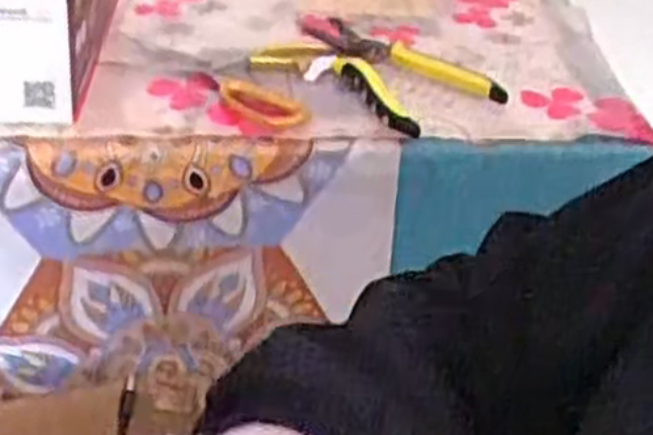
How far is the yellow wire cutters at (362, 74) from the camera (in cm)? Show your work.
Opposite edges: (297, 22), (506, 103)
True size: about 17.0 cm
Apparent size = sqrt((506 - 297)^2 + (103 - 22)^2) = 224 px
Focal length: about 1040 px
Depth = focal length * true size / apparent size = 1040 * 17.0 / 224 = 78.9 cm
